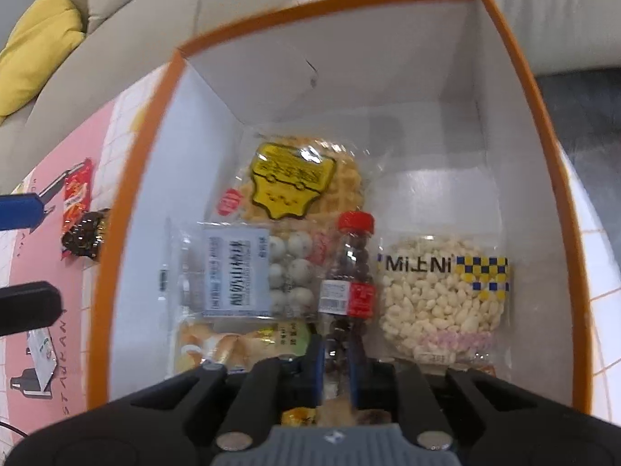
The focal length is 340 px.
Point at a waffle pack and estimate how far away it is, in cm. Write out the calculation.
Location: (294, 182)
Opposite edges: (243, 179), (362, 182)
Apparent span = √((362 − 243)² + (182 − 179)²) = 119 px
Physical span ≈ 8.1 cm
Distance = focal length × physical span ÷ apparent span = 340 × 8.1 ÷ 119 = 23.1 cm
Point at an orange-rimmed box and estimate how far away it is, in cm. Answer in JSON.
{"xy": [136, 182], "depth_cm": 16.8}
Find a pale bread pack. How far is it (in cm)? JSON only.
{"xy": [232, 342], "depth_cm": 18.8}
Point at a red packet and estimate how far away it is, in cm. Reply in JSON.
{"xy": [77, 192], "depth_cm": 34.4}
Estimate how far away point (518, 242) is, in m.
0.16
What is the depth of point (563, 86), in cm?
62.5
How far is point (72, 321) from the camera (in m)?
0.30
